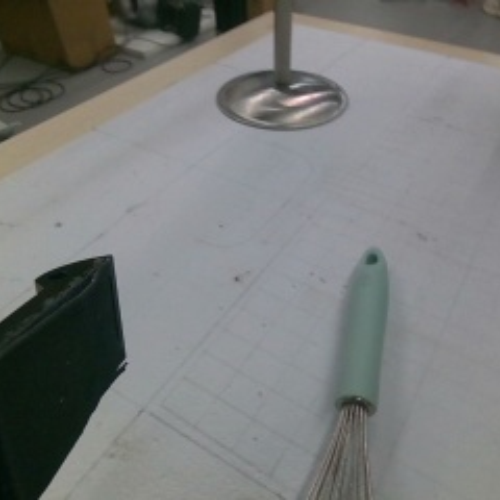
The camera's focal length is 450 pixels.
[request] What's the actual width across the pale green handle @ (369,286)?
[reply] 2.5 cm
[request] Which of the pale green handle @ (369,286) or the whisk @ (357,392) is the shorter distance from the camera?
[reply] The whisk
